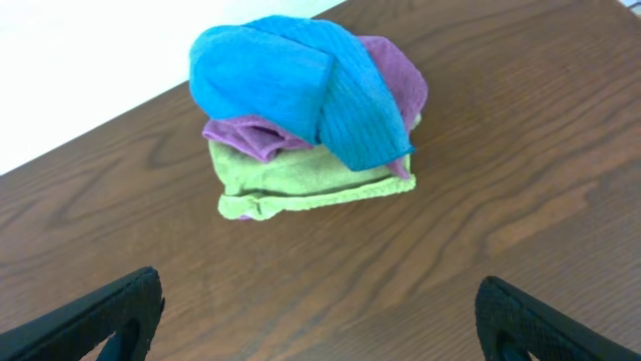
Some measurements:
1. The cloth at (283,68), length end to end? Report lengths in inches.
~7.4 in
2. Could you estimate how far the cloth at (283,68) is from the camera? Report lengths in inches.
~10.0 in
